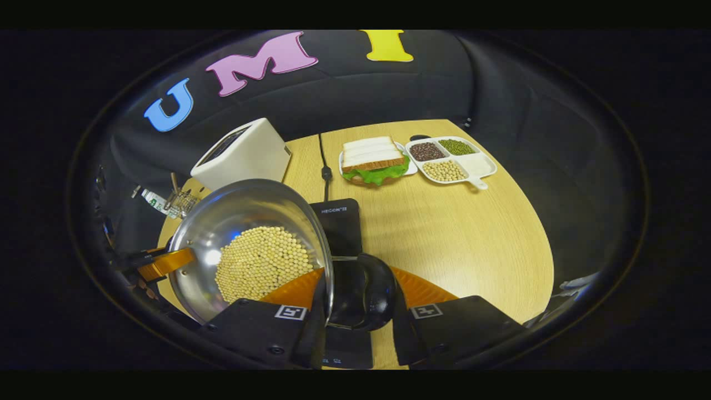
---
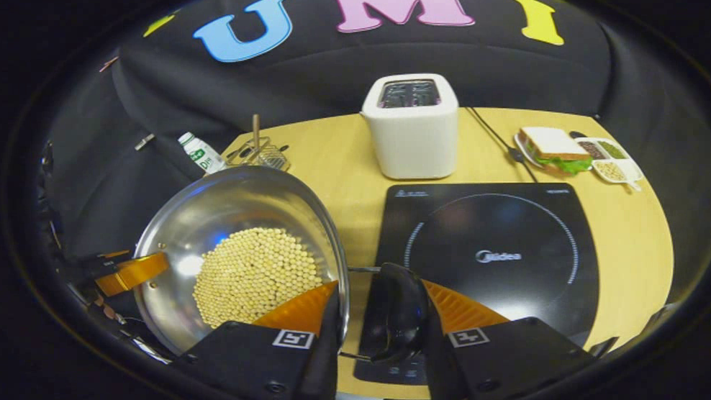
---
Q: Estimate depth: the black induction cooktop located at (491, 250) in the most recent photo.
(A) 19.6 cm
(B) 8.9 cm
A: A
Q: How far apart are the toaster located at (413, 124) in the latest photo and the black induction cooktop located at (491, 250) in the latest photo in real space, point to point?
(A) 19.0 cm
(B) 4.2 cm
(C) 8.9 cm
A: A
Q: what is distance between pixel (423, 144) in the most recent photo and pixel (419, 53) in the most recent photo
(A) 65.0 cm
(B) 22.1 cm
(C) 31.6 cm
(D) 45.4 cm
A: D
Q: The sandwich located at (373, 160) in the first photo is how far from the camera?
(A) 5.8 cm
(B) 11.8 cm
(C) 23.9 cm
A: C
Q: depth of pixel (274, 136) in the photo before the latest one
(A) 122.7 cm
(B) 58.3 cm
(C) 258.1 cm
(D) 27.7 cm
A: D
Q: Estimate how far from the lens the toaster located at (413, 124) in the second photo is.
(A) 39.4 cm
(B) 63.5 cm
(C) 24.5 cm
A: C
